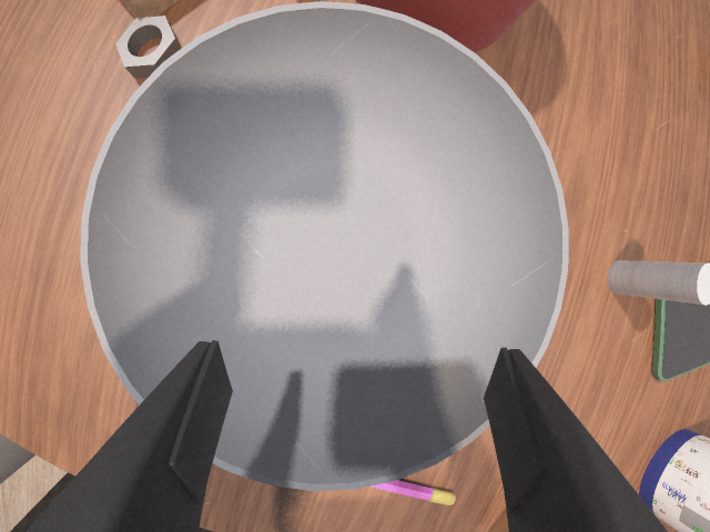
From the viewpoint of this photo, the nut at <140, 38> is 15 cm away.
From the viewpoint of this photo, the cylinder at <665, 280> is 15 cm away.
From the viewpoint of this photo, the bowl at <326, 238> is 17 cm away.
From the viewpoint of this photo, the spot at <49, 87> is 15 cm away.
From the viewpoint of this photo, the spot at <323, 72> is 15 cm away.
